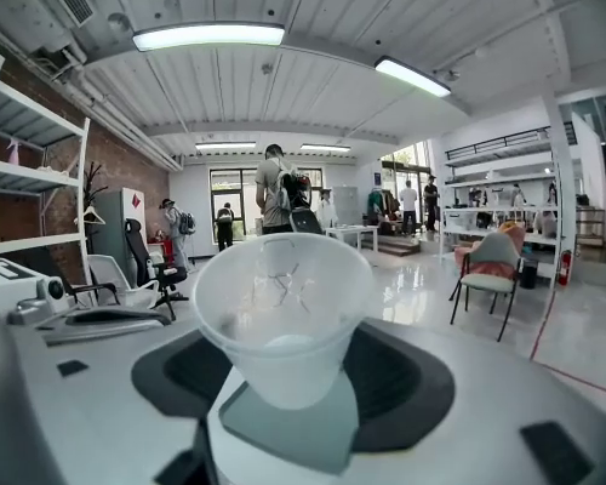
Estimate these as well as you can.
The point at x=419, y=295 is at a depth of 213.1 cm.
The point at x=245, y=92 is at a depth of 209.1 cm.
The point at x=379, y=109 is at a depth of 277.4 cm.
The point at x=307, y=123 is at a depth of 324.8 cm.
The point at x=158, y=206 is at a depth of 346.9 cm.
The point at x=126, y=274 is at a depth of 165.9 cm.
